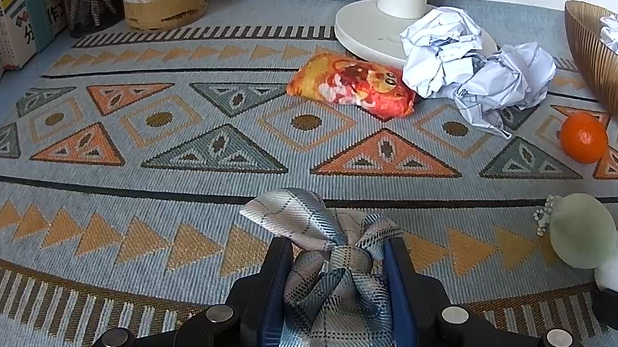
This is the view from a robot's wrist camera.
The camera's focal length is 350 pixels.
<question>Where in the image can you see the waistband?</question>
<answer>Not visible.</answer>
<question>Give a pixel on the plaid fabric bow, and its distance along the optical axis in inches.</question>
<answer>[333, 279], 4.2 inches</answer>
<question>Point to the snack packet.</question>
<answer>[353, 87]</answer>
